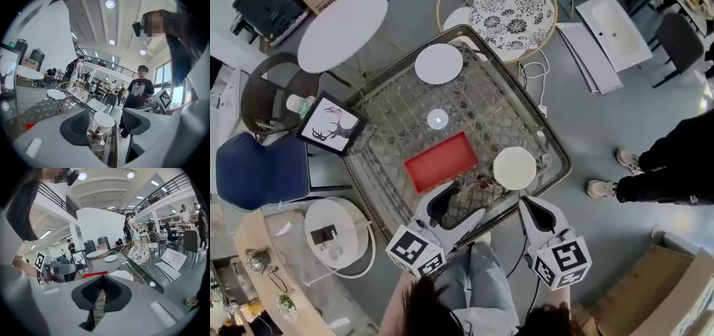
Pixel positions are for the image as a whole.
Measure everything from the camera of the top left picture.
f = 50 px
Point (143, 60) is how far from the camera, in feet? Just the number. 14.0
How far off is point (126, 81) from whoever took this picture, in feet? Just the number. 14.4
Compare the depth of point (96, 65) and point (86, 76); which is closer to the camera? point (86, 76)
